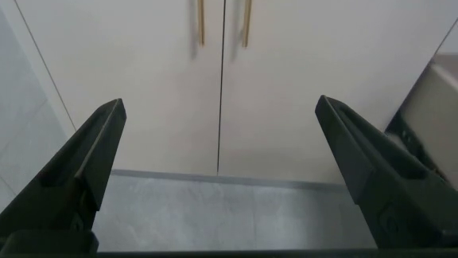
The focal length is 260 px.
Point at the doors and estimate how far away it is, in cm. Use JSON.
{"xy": [308, 66], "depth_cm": 48.2}
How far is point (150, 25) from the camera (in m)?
0.453
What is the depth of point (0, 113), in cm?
49.1
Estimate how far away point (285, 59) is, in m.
0.475
